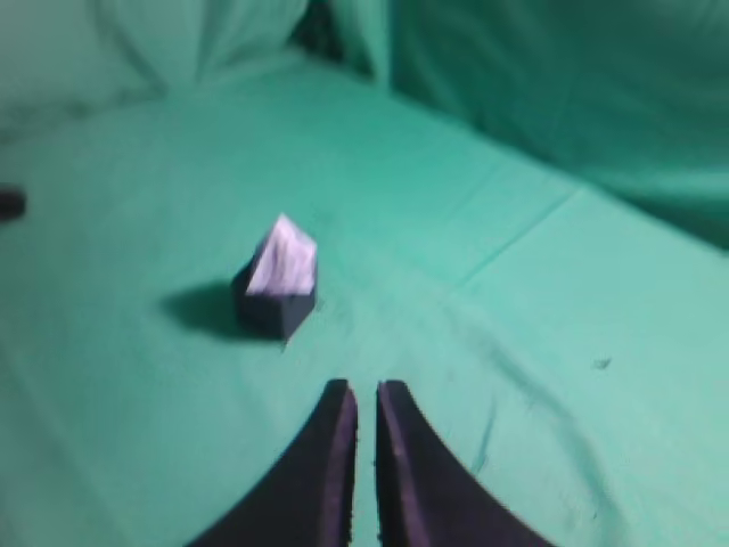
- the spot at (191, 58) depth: 38 inches.
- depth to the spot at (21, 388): 20 inches.
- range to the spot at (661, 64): 27 inches.
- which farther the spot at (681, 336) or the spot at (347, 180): The spot at (347, 180).
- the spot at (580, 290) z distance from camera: 25 inches.
